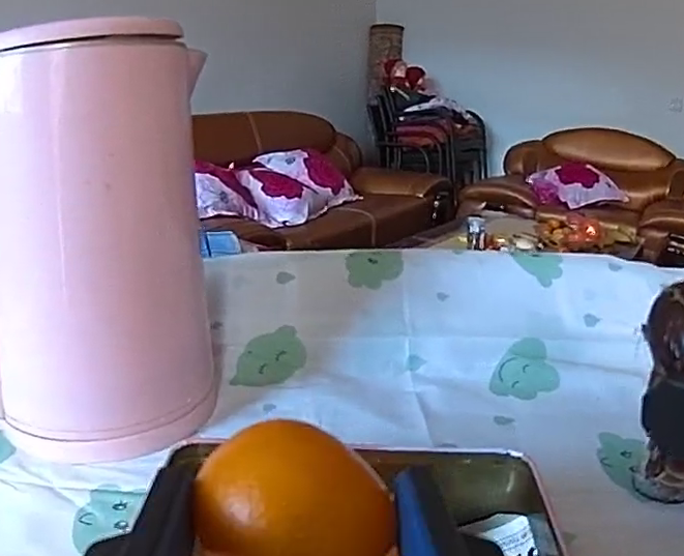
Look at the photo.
Find the distance between the tin tray at (533, 497) and the camera. No need to be exact. Answer in a sentence.
Answer: Its depth is about 23 cm.
Depth reading at the surface at (290, 85)? No need to be exact. Tell me briefly.
Answer: Estimated at 388 cm.
If I'm looking through this camera, how far away is the surface at (16, 128)? No need to be exact. Tell me briefly.
Answer: Looks like 27 cm.
How much farther into the scene does the surface at (229, 18) lie than the surface at (358, 426)? No need to be exact. Tell me briefly.
Answer: 298 cm farther.
Which is more close to camera, the surface at (6, 64) or the surface at (319, 526)? Answer in a sentence.
Answer: The surface at (319, 526) is closer.
depth of the orange at (294, 513)
No need to be exact. Tell me briefly.
Answer: 10 cm.
I want to know how far the surface at (602, 466) is from the camera. No need to be exact. Tell me briefly.
Answer: Roughly 31 cm.
